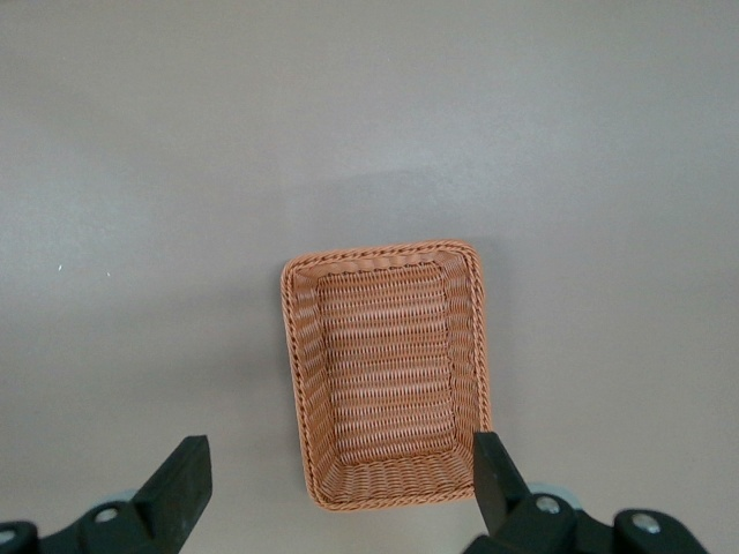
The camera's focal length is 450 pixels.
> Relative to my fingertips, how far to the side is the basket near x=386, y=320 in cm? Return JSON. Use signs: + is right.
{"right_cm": 3.4}
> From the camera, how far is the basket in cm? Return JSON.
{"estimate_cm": 60.3}
